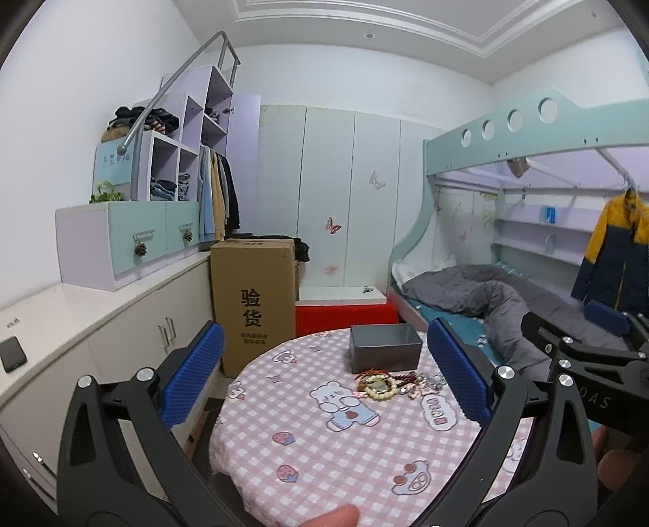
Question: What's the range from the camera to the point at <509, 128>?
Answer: 0.91m

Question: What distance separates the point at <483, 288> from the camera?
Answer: 1.24m

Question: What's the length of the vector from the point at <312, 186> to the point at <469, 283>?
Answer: 1.36m

